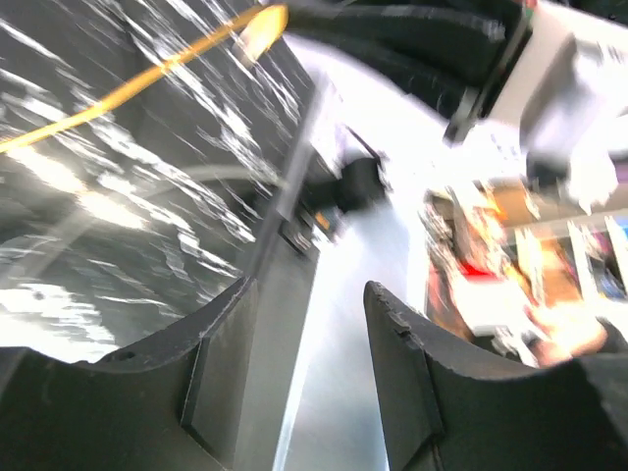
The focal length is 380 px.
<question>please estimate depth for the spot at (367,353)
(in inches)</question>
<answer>Somewhere near 28.5 inches.</answer>
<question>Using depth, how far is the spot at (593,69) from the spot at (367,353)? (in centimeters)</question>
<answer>~64.5 centimeters</answer>
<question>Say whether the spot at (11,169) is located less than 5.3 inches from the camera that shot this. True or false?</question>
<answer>False.</answer>
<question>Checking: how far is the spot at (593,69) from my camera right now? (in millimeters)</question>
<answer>Depth: 144 millimeters.</answer>
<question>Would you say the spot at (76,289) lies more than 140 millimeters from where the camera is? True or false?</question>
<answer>True.</answer>
